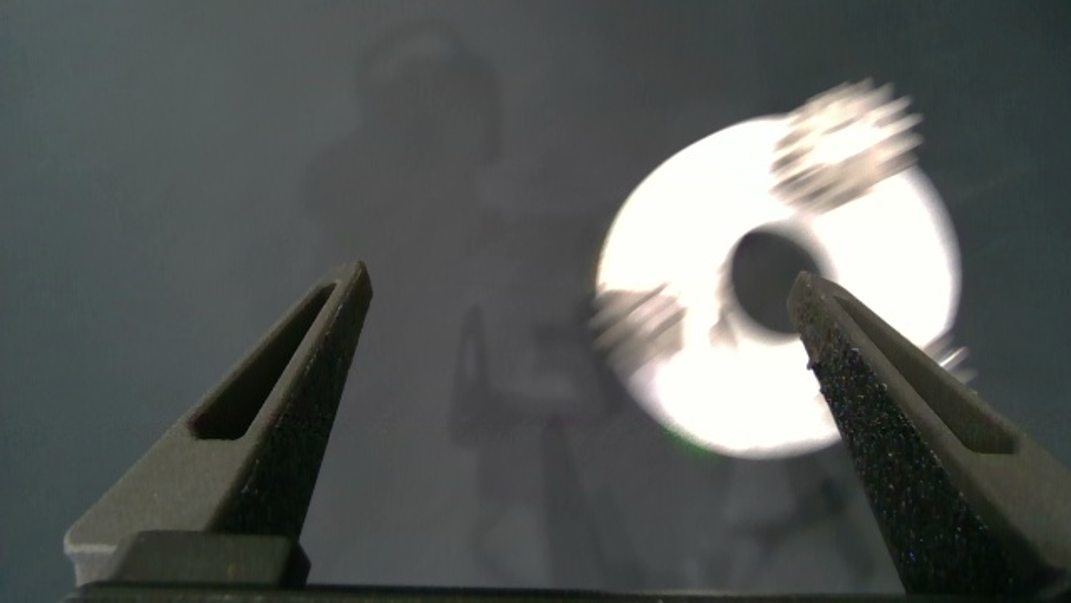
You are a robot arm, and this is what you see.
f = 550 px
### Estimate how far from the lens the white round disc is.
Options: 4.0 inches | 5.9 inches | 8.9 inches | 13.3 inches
8.9 inches

